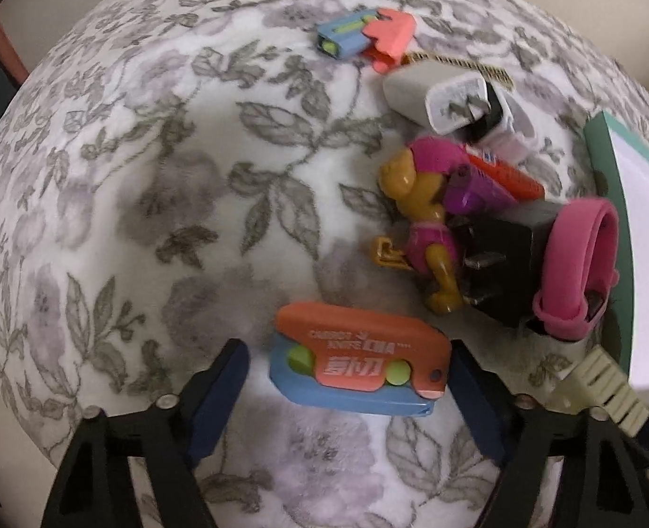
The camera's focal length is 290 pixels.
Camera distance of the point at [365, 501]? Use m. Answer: 0.104 meters
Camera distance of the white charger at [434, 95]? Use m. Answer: 0.112 meters
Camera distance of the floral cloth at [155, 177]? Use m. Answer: 0.144 meters
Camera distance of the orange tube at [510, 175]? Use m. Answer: 0.120 meters
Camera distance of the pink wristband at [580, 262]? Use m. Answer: 0.060 meters
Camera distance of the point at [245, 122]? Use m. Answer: 0.151 meters
